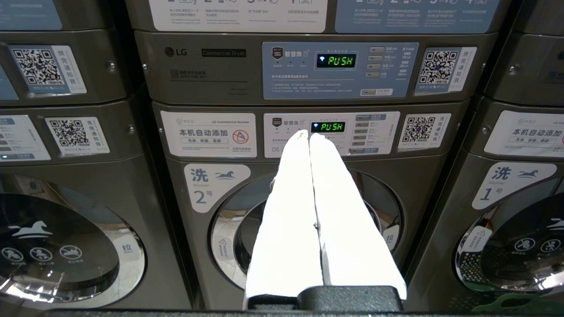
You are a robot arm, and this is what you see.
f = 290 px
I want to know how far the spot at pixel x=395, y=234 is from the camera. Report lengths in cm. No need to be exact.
I'd estimate 82 centimeters.
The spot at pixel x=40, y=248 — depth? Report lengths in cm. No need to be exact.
It's roughly 78 centimeters from the lens.
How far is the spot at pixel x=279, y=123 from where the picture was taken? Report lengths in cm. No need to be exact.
It's roughly 59 centimeters from the lens.
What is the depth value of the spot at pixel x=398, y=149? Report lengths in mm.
Estimated at 647 millimeters.
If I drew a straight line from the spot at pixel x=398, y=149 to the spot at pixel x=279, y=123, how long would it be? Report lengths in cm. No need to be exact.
The distance is about 28 centimeters.
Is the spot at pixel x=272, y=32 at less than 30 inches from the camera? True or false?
true
